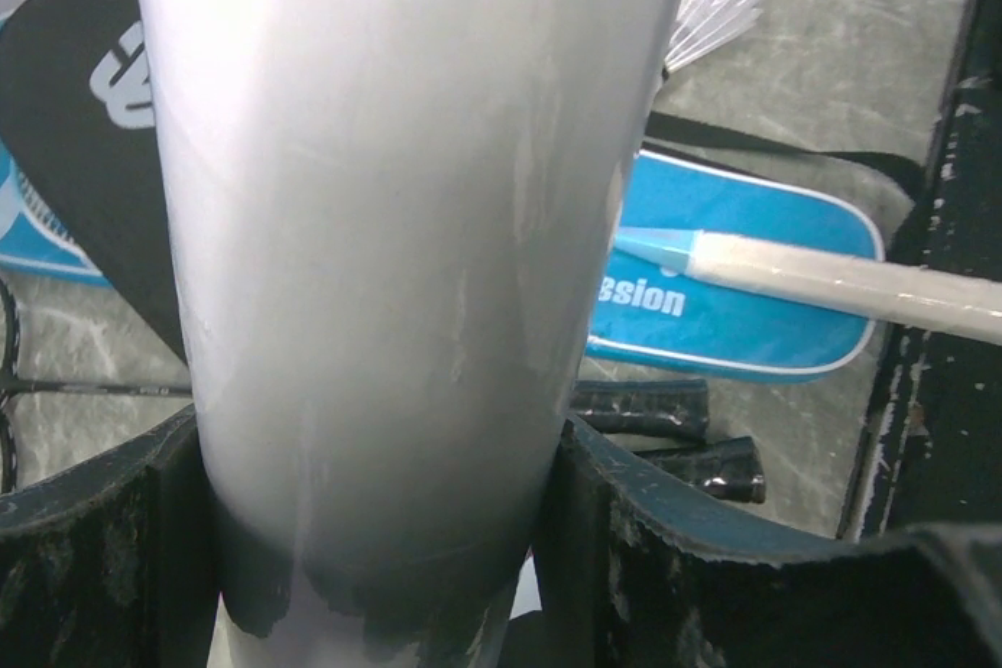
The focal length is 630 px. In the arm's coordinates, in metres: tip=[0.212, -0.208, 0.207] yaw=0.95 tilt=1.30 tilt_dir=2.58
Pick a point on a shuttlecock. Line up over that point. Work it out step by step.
Shuttlecock: pixel (713, 9)
Spot straight below the gripper: (386, 398)
Gap right in the image ≈ 0.151 m
Gap up in the image ≈ 0.267 m
Image right, in the arm's axes = (cos(yaw), sin(yaw)) = (cos(0.95), sin(0.95)) = (0.582, 0.813)
Image up, in the arm's axes = (-sin(yaw), cos(yaw)) = (-0.813, 0.582)
Move = gap right × image right + gap up × image up = 0.151 × (0.582, 0.813) + 0.267 × (-0.813, 0.582) = (-0.129, 0.278) m
Target = tip + move = (0.212, -0.208) + (-0.129, 0.278) = (0.083, 0.070) m
Distance to move = √((-0.129)² + 0.278²) = 0.306 m
Lined up before moving (within 0.02 m)? 0.306 ≥ 0.02, so no
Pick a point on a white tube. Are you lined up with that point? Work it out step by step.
White tube: pixel (402, 112)
Spot straight below the gripper: (386, 398)
Gap right in the image ≈ 0.026 m
Gap up in the image ≈ 0.000 m
Image right, in the arm's axes = (cos(yaw), sin(yaw)) = (cos(0.95), sin(0.95)) = (0.582, 0.813)
Image up, in the arm's axes = (-sin(yaw), cos(yaw)) = (-0.813, 0.582)
Move = gap right × image right + gap up × image up = 0.026 × (0.582, 0.813) + 0.000 × (-0.813, 0.582) = (0.015, 0.021) m
Target = tip + move = (0.212, -0.208) + (0.015, 0.021) = (0.227, -0.187) m
Distance to move = √(0.015² + 0.021²) = 0.026 m
Lined up (within 0.02 m)? 0.026 ≥ 0.02, so no
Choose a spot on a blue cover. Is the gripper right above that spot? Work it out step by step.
Blue cover: pixel (683, 324)
Spot straight below the gripper: (386, 398)
Gap right in the image ≈ 0.109 m
Gap up in the image ≈ 0.083 m
Image right, in the arm's axes = (cos(yaw), sin(yaw)) = (cos(0.95), sin(0.95)) = (0.582, 0.813)
Image up, in the arm's axes = (-sin(yaw), cos(yaw)) = (-0.813, 0.582)
Move = gap right × image right + gap up × image up = 0.109 × (0.582, 0.813) + 0.083 × (-0.813, 0.582) = (-0.004, 0.137) m
Target = tip + move = (0.212, -0.208) + (-0.004, 0.137) = (0.208, -0.071) m
Distance to move = √((-0.004)² + 0.137²) = 0.137 m
Lined up (within 0.02 m)? 0.137 ≥ 0.02, so no
